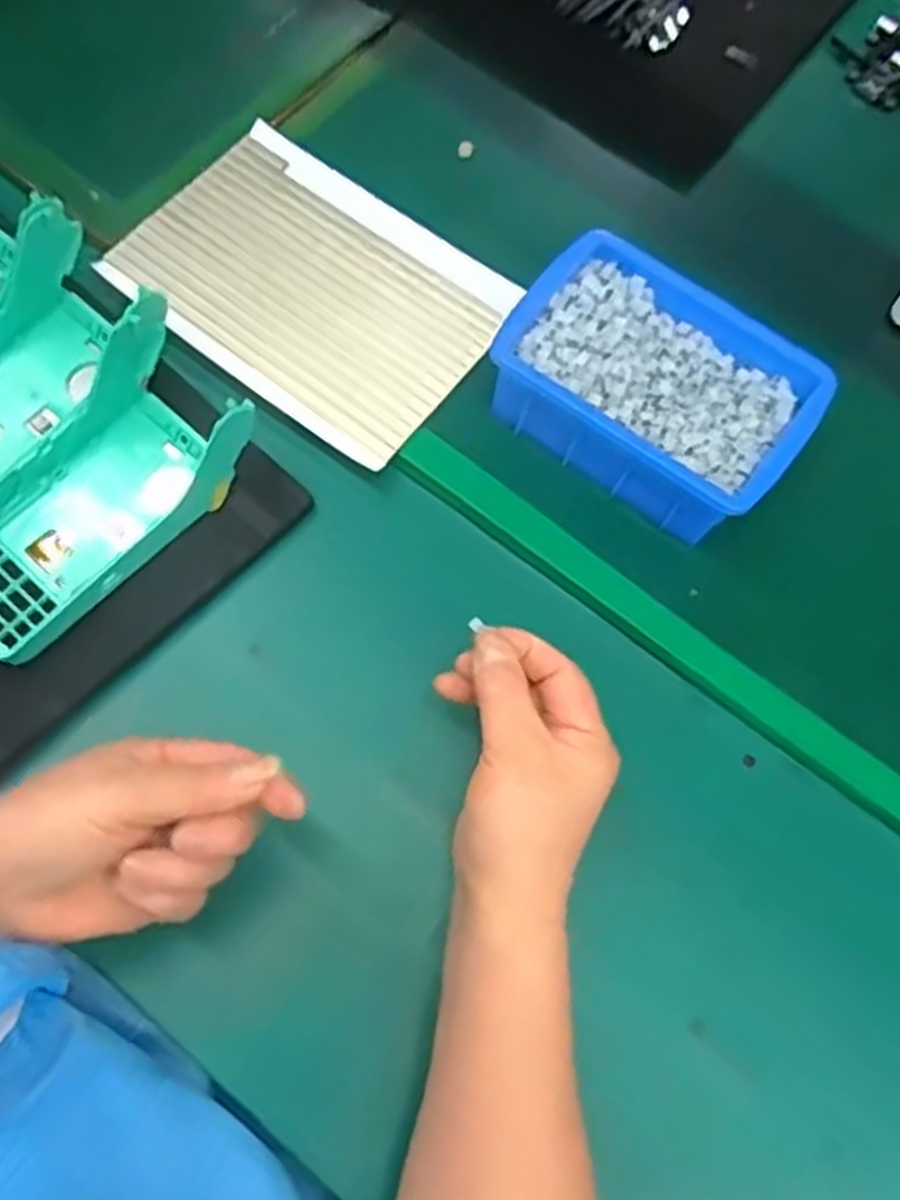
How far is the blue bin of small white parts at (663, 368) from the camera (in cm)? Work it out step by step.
Edge pixels: (521, 298), (784, 473)
Real span ≈ 16.3 cm
Span in the image = sqrt((784 - 521)^2 + (473 - 298)^2) = 316 px
Focal length ≈ 910 px
Distance from the camera = focal length * real span / span in the image = 910 * 16.3 / 316 = 46.9 cm
